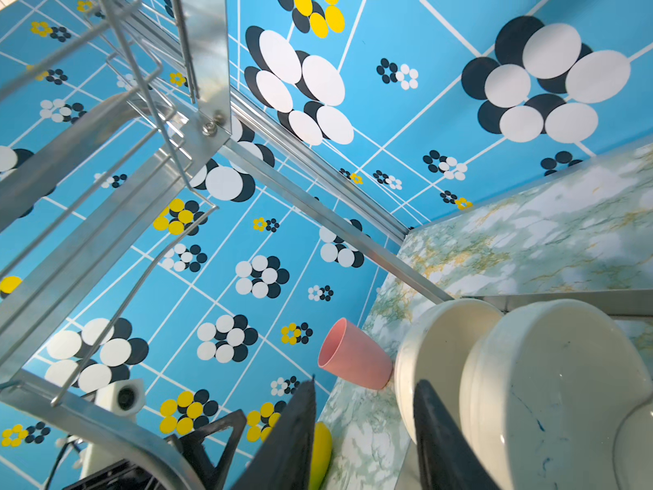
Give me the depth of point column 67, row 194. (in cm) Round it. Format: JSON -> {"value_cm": 60}
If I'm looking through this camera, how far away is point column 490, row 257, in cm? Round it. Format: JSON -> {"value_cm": 37}
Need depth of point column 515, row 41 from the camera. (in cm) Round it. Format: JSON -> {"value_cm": 30}
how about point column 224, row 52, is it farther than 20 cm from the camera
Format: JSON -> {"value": false}
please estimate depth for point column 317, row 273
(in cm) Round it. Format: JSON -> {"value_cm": 71}
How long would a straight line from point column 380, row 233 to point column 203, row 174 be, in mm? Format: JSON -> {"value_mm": 466}
